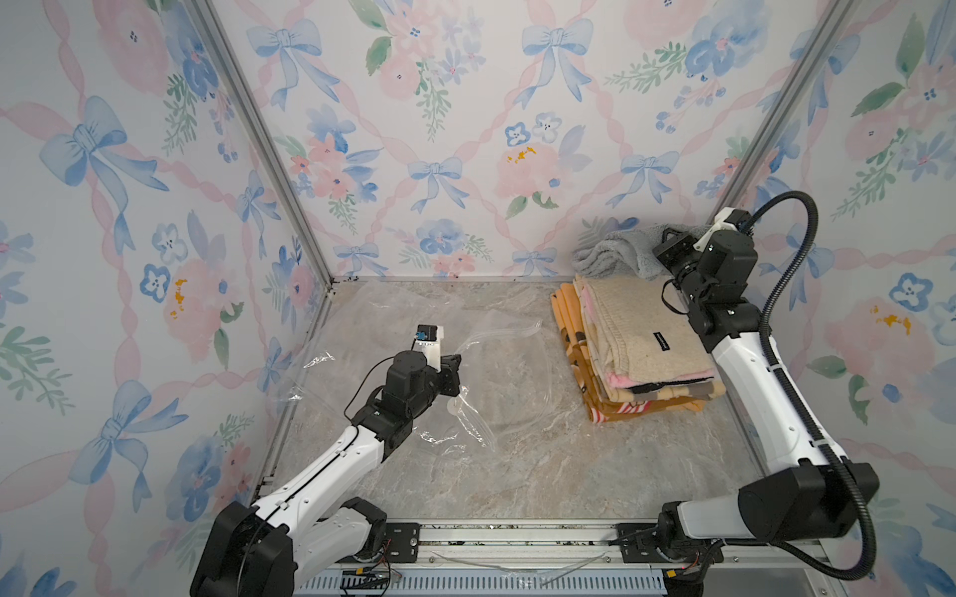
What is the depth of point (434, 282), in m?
1.237
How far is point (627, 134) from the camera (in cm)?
91.4
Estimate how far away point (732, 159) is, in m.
0.956
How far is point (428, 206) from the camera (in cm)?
106.7
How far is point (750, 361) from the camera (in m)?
0.491
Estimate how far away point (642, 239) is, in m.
0.723
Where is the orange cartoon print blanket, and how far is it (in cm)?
(579, 358), 100.4 cm
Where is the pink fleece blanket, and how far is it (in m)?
(600, 354), 0.876 m
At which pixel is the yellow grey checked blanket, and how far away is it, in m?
(688, 393), 0.875 m
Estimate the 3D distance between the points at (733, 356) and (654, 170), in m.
0.656
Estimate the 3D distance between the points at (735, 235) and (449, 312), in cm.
77.6
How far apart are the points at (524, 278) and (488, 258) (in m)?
0.149
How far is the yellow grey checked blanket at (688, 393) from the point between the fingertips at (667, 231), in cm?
39.3
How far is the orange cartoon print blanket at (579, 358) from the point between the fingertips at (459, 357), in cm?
36.2
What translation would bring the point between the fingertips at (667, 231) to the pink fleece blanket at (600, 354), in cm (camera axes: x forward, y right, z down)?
13.6, -9.1, 25.8
